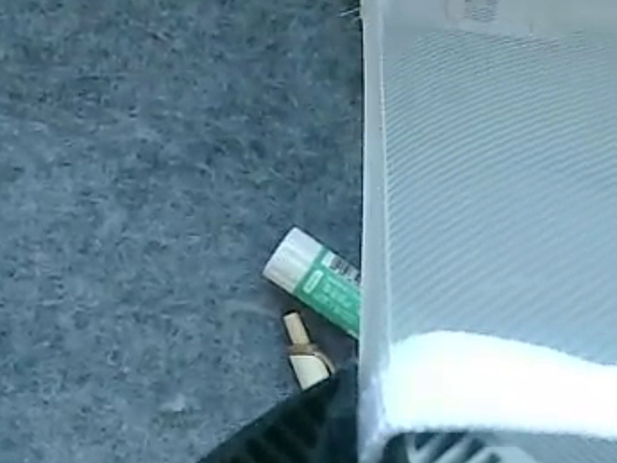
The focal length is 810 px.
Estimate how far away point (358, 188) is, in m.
0.285
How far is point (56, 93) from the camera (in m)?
0.284
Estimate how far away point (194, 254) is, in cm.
28.6
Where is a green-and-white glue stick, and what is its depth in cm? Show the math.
Location: (304, 267)
Edges: (307, 306), (340, 257)
Size in pixels = √((340 - 307)² + (306 - 257)²) = 59 px
True size ≈ 2.0 cm
Distance from the camera = focal length × true size / size in pixels = 810 × 2.0 / 59 = 27.5 cm
